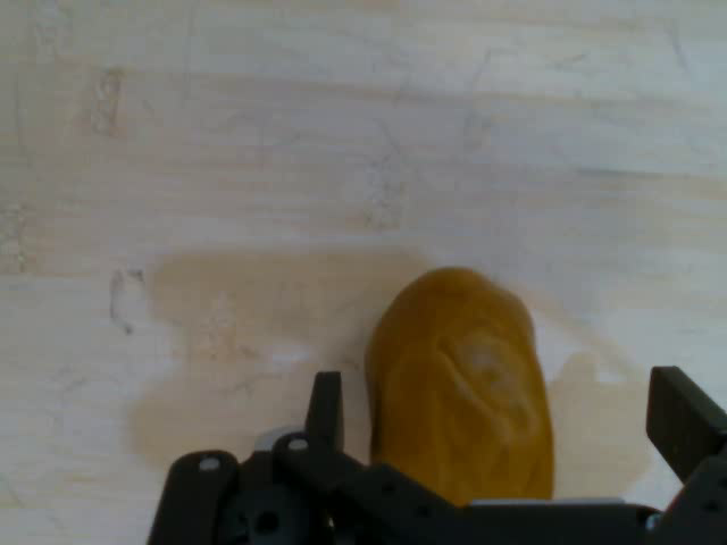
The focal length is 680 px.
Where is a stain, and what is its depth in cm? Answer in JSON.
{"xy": [258, 318], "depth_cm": 24.0}
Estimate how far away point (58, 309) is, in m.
0.238
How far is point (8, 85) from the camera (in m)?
0.239
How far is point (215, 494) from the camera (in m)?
0.112
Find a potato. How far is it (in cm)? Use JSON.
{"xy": [460, 413], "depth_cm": 18.6}
